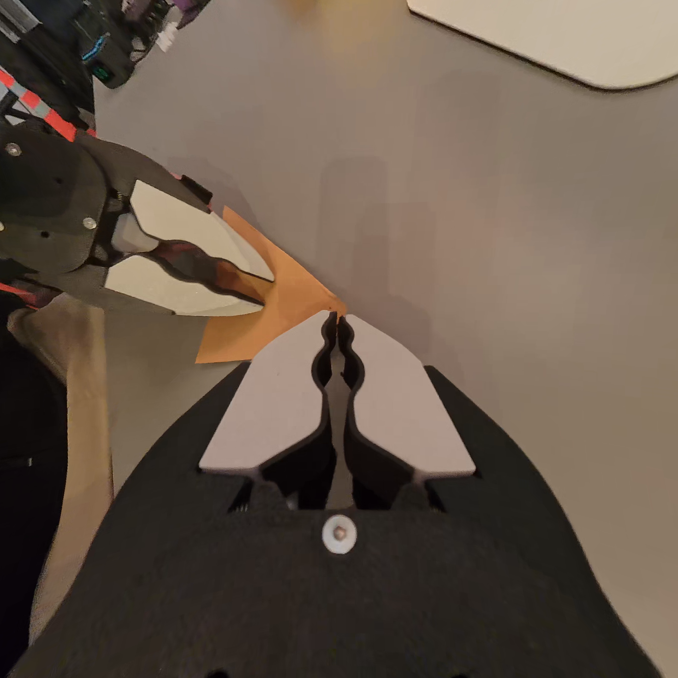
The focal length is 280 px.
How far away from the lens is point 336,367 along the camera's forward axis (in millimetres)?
172

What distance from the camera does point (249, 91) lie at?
314 millimetres

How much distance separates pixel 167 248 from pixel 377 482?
0.801 feet

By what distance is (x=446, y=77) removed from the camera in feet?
0.65

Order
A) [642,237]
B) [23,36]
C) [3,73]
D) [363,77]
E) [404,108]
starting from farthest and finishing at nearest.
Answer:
[3,73], [23,36], [363,77], [404,108], [642,237]

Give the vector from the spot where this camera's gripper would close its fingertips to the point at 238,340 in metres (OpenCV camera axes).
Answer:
(-0.076, 0.012, 0.070)

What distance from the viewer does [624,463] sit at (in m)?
0.11

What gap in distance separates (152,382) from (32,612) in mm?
226

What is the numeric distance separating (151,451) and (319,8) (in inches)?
17.35

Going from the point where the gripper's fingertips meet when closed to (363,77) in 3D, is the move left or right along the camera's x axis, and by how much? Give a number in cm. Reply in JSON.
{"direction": "right", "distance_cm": 2.0}

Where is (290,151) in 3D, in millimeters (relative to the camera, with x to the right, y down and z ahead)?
(-43, -166, 252)

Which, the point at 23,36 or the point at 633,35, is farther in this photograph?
the point at 23,36

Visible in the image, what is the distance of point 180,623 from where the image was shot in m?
0.04

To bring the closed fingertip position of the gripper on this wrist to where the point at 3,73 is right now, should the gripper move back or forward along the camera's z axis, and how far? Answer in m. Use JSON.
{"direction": "forward", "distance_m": 1.691}

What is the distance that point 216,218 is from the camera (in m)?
0.18

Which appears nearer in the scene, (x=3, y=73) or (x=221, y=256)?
(x=221, y=256)

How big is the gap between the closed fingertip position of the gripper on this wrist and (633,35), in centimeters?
21.4

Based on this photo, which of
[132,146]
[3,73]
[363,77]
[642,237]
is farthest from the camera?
[3,73]

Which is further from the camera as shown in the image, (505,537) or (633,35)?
(633,35)

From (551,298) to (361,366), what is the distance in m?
0.10

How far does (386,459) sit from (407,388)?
0.03 meters

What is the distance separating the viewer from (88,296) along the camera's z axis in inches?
6.78

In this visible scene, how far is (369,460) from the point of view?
0.227 feet

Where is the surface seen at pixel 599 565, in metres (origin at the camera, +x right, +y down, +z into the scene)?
(0.095, 0.082, 0.104)

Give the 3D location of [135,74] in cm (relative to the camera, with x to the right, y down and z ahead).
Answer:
(-38.0, -49.4, 53.1)

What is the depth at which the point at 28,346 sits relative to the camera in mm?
349

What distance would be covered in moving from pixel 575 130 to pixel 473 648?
0.22 m
